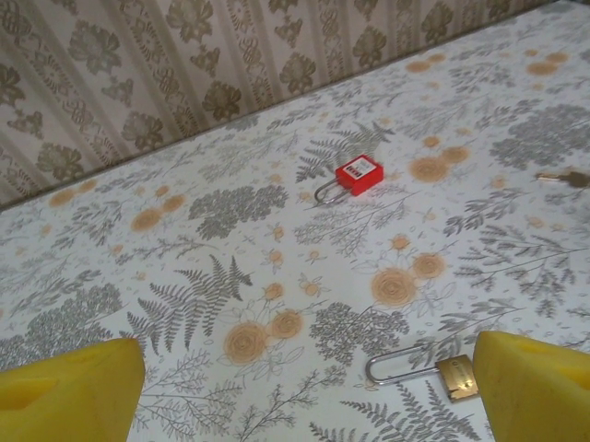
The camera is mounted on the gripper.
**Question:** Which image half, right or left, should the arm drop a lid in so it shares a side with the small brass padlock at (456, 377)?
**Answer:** Right

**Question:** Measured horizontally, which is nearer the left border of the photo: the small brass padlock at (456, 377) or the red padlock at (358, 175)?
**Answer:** The red padlock

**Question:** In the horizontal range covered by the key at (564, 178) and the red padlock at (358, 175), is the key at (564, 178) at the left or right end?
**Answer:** Right

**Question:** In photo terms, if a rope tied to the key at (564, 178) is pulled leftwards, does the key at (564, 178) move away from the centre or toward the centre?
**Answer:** Toward the centre

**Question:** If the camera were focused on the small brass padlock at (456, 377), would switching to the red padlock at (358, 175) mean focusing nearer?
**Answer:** No

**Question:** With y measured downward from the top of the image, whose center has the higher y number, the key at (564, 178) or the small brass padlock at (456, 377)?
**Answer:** The small brass padlock

